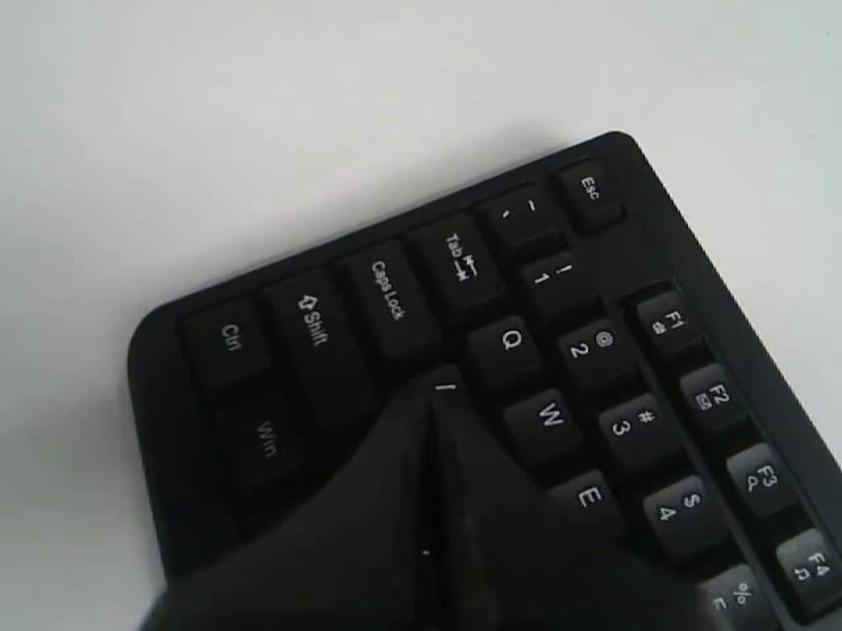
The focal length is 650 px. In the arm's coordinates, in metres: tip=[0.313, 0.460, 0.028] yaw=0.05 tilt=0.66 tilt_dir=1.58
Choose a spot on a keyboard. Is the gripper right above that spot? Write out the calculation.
Keyboard: at (557, 281)
Spot straight below the gripper: (419, 476)
Error right in the picture ≈ 0.031 m
Error up in the picture ≈ 0.044 m
Picture right, in the arm's axes = (cos(yaw), sin(yaw)) = (cos(0.05), sin(0.05)) = (0.999, 0.050)
Picture up, in the arm's axes = (-sin(yaw), cos(yaw)) = (-0.050, 0.999)
Move = error right × picture right + error up × picture up = 0.031 × (0.999, 0.050) + 0.044 × (-0.050, 0.999) = (0.029, 0.046) m
New position = tip + move = (0.313, 0.460) + (0.029, 0.046) = (0.342, 0.506) m
Distance to move = √(0.029² + 0.046²) = 0.054 m
Lined up (within 0.02 m)? 0.054 ≥ 0.02, so no
